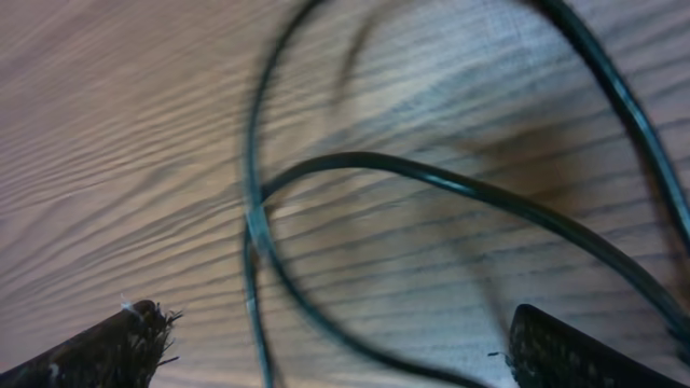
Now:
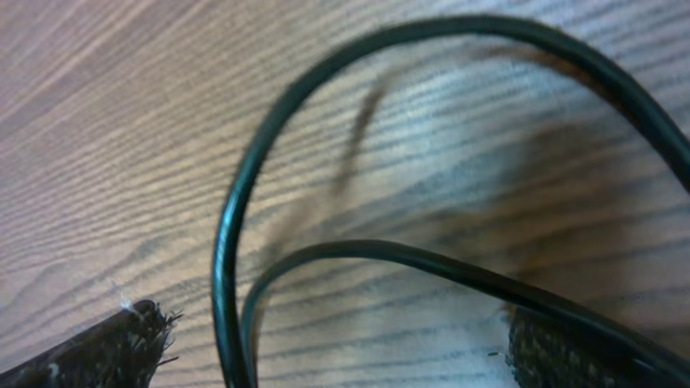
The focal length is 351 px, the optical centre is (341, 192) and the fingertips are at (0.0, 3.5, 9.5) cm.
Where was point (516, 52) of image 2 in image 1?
out of view
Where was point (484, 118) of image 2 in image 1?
[457, 43]
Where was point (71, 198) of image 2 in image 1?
[81, 133]
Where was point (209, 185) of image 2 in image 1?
[218, 114]
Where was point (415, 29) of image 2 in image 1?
out of view
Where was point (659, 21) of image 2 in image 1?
out of view
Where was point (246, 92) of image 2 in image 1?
[250, 24]
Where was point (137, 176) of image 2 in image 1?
[148, 108]
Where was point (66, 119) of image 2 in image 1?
[73, 55]
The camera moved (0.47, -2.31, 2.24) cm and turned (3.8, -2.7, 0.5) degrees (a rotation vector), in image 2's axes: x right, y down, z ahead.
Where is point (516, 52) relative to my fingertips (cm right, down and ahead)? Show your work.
Same point in image 1: out of view, so can't triangulate
Estimated depth: about 9.5 cm
Right of the camera = (x - centre x) * depth / focal length = (516 - 341) * 9.5 / 351 = 4.7 cm
Down from the camera = (y - centre y) * depth / focal length = (52 - 192) * 9.5 / 351 = -3.8 cm
From the fingertips = (right, down, depth) - fingertips = (4.7, -3.8, 9.5) - (0.0, 3.5, 9.5) = (4.7, -7.3, 0.0) cm
Between the fingers? no
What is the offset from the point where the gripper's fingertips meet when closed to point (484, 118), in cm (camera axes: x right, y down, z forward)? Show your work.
Same point in image 1: (457, 43)
Lens distortion: small
Corrected for the turn = (457, 43) rotated by (-3.8, 2.7, -0.5) degrees = (471, 67)
Disparity in y = 67 - 118 = -51 px
Pixels from centre = 67 - 192 = -125 px
Depth = (focal length * move down - pixels from centre * move ahead) / disparity = (351 * (-2.31) - (-125) * 2.24) / (-51) = (-810.81 - (-280)) / (-51) = -530.81 / (-51) = 10.4 cm
Right of the camera = (x - centre x) * depth / focal length = (484 - 341) * 10.4 / 351 = 4.2 cm
Down from the camera = (y - centre y) * depth / focal length = (118 - 192) * 10.4 / 351 = -2.2 cm
From the fingertips = (right, down, depth) - fingertips = (4.2, -2.2, 10.4) - (0.0, 3.5, 9.5) = (4.2, -5.7, 0.9) cm
Between the fingers? no
